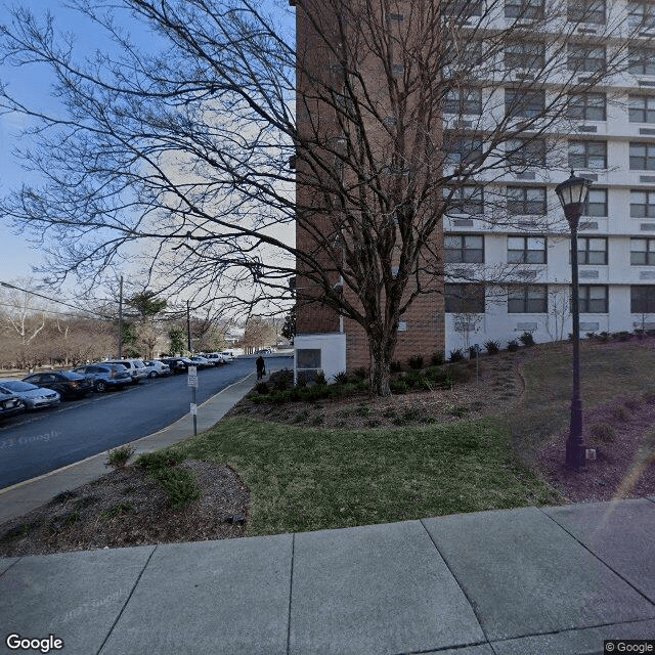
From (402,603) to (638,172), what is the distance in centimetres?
2817

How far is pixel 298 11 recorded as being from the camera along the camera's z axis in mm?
8359

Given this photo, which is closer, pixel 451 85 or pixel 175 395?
pixel 451 85

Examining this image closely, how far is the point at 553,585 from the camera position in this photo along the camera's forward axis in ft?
9.62

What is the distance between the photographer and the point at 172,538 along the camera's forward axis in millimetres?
3879

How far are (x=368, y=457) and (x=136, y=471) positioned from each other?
351 cm

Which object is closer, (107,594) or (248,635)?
(248,635)

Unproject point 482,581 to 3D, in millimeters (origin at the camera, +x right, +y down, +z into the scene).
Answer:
(1244, 2041, 3000)

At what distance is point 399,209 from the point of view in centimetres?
830

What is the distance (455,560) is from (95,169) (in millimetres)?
8511

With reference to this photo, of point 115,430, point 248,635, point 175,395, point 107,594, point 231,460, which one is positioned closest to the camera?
point 248,635

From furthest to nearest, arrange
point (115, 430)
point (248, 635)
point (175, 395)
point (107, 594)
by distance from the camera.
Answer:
point (175, 395)
point (115, 430)
point (107, 594)
point (248, 635)

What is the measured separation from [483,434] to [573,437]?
4.86 feet

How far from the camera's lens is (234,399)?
621 inches

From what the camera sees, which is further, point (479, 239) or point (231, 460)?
point (479, 239)

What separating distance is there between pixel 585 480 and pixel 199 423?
9646mm

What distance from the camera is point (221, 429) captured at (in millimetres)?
8758

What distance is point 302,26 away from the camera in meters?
8.57

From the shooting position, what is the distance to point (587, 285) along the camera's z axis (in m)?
21.9

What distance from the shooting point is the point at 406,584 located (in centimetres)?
299

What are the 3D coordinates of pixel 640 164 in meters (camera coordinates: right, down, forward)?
(18.42, -9.62, 22.03)

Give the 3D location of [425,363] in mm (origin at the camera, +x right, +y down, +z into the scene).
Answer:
(4624, 1719, 17688)

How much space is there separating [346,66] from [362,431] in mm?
6691
